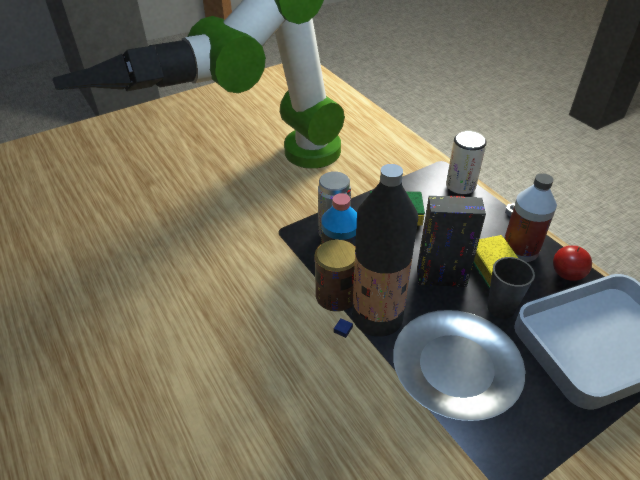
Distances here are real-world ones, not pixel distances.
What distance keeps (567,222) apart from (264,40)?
1.548 meters

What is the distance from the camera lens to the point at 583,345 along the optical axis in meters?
0.895

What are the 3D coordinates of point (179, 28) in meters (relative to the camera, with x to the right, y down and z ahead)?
(-0.866, -1.303, 3.369)

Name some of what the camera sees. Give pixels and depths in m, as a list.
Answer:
- block [343,328]: 0.914 m
- box [450,240]: 0.916 m

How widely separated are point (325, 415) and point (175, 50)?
638 mm

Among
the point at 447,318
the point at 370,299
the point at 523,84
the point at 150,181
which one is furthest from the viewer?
the point at 523,84

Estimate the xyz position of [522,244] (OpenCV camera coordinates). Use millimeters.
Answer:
(374, 8, 1010)

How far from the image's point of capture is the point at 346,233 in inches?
37.13

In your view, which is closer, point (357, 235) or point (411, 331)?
point (357, 235)

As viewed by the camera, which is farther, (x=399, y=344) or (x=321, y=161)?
(x=321, y=161)

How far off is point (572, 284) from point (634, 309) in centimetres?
10.5

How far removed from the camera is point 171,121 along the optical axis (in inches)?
55.69

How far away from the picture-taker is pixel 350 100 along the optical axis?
4.862ft

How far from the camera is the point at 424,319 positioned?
922 mm

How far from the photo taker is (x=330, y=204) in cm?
100.8

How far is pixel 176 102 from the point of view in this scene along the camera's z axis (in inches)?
58.44

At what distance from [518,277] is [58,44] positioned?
308.6 cm

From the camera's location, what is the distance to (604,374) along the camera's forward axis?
2.806 feet
